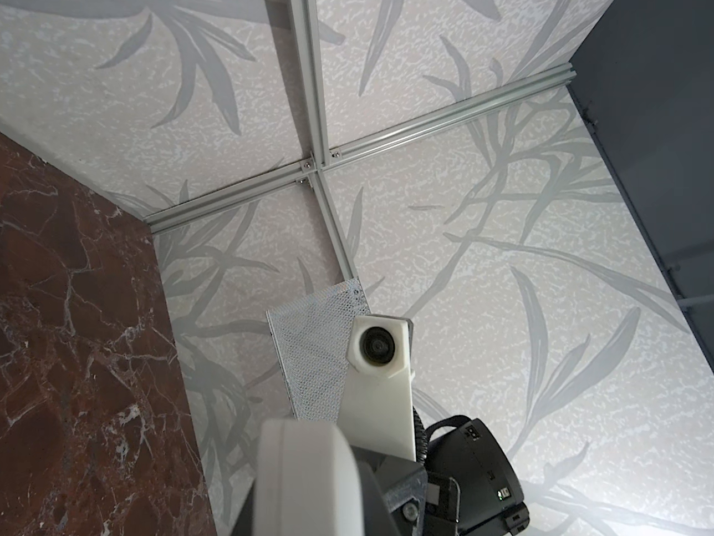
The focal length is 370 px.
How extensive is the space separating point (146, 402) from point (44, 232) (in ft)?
0.862

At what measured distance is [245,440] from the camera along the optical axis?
70.8 centimetres

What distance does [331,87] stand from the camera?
62.8cm

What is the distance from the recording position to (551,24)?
700mm

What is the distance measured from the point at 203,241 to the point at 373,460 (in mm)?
690

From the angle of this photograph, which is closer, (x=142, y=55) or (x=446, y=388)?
(x=142, y=55)

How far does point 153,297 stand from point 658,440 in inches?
37.23

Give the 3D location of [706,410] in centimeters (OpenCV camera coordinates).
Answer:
(62.1, 24.0, 74.2)

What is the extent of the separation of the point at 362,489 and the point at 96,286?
55.1 centimetres

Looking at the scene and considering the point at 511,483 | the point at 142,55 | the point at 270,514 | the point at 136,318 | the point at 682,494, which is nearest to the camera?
the point at 270,514

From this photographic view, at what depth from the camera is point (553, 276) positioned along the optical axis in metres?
0.791

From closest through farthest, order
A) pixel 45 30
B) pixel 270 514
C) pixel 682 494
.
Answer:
pixel 270 514 → pixel 45 30 → pixel 682 494

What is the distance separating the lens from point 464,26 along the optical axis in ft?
2.042

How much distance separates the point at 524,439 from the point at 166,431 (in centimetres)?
63.5

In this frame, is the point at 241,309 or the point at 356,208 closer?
the point at 241,309

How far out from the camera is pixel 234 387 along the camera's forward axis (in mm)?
726

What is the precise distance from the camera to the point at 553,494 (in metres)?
0.713

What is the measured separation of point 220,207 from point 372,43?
1.392 feet

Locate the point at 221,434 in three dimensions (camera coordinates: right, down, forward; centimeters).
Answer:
(-27.0, 30.6, 70.7)

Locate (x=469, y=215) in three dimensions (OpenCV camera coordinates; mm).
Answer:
(228, -102, 811)

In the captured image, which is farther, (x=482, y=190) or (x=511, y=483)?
(x=482, y=190)

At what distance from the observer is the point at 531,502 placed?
709 millimetres

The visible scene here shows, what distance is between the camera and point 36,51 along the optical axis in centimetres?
37.3
